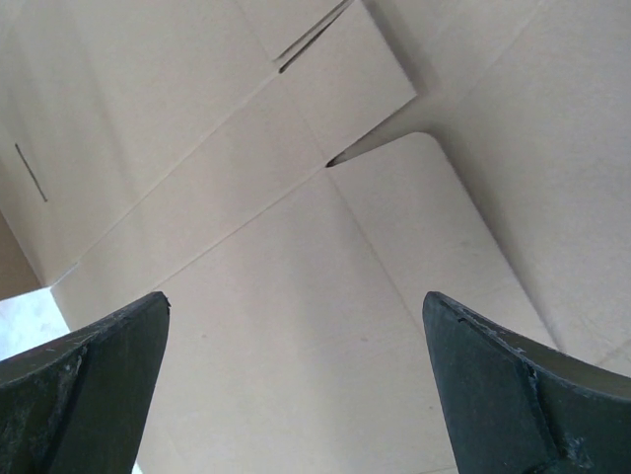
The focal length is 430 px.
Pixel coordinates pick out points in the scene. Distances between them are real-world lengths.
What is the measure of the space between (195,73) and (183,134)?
1.66 inches

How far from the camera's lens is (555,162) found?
18.8 centimetres

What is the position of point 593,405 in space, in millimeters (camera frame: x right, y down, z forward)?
(41, 25, 64)

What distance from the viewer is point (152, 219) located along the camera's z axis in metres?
0.326

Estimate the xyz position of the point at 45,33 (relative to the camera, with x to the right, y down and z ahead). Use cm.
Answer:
(-22.3, -16.8, 34.5)

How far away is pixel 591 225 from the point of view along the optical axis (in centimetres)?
18.8

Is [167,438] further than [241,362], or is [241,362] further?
[167,438]

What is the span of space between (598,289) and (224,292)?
0.226 m

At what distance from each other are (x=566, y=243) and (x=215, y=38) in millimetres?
235

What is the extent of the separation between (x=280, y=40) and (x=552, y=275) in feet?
0.629

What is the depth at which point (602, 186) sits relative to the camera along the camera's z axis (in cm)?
18.2

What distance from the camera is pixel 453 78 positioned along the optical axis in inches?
7.84

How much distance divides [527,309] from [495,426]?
13.1 centimetres

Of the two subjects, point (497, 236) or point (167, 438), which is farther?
point (167, 438)

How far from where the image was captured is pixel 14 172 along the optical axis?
39.3cm

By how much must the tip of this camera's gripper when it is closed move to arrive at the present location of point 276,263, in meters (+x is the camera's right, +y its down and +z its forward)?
(-0.019, -0.004, 0.134)

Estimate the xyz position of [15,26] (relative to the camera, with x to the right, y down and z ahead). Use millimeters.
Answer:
(-259, -182, 359)

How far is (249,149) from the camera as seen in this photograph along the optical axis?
0.275 meters

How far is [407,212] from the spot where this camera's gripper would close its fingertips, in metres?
0.098

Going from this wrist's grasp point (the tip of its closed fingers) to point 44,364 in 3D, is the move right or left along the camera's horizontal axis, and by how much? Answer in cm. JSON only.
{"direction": "left", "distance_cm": 4.5}

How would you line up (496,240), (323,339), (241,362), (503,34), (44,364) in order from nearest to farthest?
1. (44,364)
2. (503,34)
3. (496,240)
4. (323,339)
5. (241,362)

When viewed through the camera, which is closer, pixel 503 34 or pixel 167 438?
pixel 503 34

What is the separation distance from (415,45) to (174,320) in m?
0.259

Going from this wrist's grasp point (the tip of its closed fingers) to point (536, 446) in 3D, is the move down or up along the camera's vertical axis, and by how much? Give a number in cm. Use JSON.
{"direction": "down", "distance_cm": 1.7}

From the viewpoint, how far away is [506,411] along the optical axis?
8.9cm

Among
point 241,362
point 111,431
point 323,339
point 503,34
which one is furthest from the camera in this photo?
point 241,362

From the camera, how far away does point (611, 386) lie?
0.071 meters
